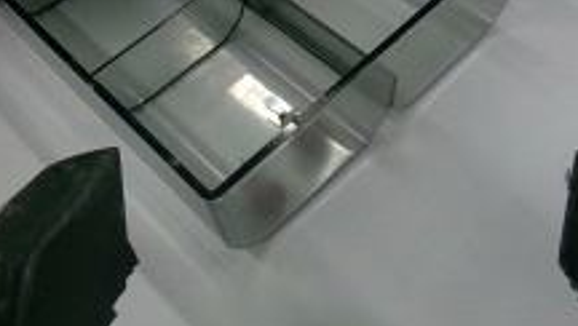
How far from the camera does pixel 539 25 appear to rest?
191 millimetres

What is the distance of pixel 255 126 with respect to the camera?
6.97 inches

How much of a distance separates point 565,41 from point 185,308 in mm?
145

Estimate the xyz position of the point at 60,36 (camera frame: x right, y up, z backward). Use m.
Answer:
(-0.079, 0.044, -0.200)

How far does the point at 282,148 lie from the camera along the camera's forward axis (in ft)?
0.41

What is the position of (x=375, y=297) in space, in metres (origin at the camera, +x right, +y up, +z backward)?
(0.023, -0.035, -0.152)

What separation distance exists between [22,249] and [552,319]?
5.15 inches

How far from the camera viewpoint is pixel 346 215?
0.16 m

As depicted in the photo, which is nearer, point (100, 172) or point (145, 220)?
point (100, 172)

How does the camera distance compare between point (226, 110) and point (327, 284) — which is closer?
point (327, 284)

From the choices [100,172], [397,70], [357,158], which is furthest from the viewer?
[357,158]

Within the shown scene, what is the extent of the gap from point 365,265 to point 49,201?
0.10 metres

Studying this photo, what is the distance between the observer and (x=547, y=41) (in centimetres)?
18.8

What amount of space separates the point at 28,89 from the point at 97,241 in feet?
0.43

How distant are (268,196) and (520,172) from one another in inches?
3.02

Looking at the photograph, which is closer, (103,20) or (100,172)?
(100,172)

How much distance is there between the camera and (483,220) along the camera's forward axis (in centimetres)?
16.0

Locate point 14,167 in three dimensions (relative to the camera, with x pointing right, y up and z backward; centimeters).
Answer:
(-8.3, -0.1, -17.7)

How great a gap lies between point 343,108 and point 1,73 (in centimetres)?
12.5

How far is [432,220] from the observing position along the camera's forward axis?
6.34 inches

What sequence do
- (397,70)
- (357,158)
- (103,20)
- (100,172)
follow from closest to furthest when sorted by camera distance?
(100,172)
(397,70)
(357,158)
(103,20)

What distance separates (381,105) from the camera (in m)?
0.16

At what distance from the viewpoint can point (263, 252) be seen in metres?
0.16
